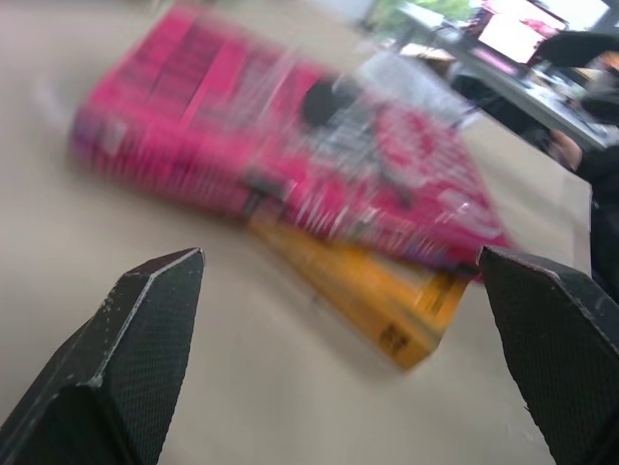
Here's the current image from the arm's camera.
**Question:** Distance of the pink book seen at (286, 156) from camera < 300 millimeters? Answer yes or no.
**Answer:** Yes.

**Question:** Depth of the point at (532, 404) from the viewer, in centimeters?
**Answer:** 7.7 centimeters.

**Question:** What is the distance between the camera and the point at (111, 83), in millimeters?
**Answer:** 181 millimeters.

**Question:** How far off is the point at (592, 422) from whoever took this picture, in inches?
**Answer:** 2.4 inches.

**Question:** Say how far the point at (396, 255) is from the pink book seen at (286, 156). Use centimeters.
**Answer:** 7.7 centimeters.

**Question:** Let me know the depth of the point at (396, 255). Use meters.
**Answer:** 0.212 meters.

